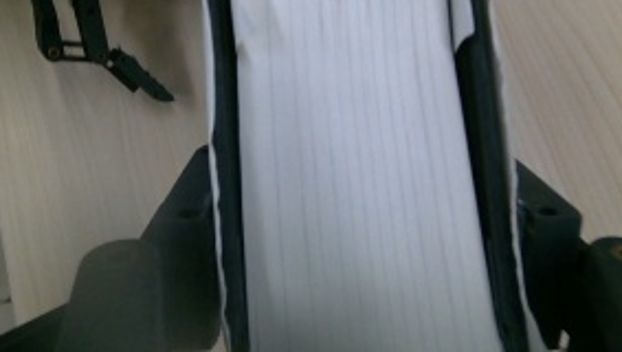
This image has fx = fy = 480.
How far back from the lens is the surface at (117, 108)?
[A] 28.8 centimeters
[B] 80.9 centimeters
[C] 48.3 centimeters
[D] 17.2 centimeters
[A]
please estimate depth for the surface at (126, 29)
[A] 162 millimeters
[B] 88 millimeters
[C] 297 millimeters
[C]
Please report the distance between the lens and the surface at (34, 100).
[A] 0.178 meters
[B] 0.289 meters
[B]
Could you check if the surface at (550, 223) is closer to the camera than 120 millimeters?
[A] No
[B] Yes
[B]
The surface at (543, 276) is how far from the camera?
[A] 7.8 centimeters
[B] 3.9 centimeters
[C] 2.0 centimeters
[A]
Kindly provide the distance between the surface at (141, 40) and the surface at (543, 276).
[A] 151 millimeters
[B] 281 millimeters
[B]
